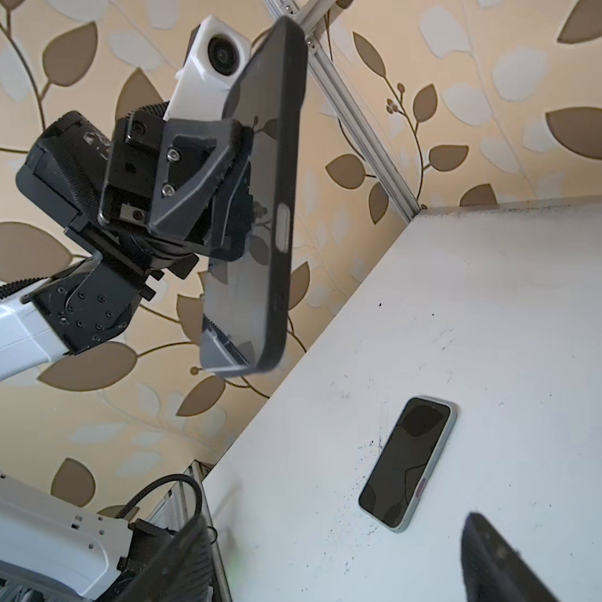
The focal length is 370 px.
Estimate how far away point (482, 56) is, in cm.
52.4
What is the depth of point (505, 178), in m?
0.655
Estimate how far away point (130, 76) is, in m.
0.627
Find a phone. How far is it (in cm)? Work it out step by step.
Location: (394, 488)
Edges: (379, 520), (434, 399)
Size in the image = sqrt((434 - 379)**2 + (520 - 399)**2) = 133 px
Physical size ~ 15.0 cm
Depth = focal length * physical size / size in the image = 370 * 15.0 / 133 = 41.7 cm
